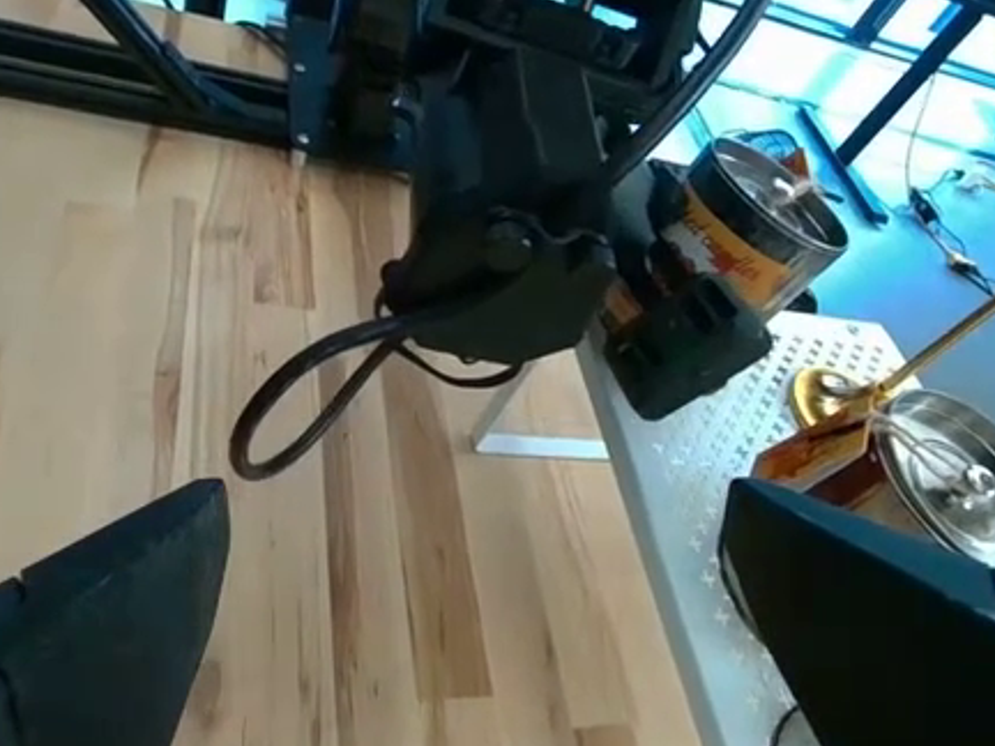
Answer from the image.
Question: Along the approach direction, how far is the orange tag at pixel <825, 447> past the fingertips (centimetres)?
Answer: 14.1 cm

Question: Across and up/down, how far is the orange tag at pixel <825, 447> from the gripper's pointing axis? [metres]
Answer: 0.132 m right and 0.060 m down

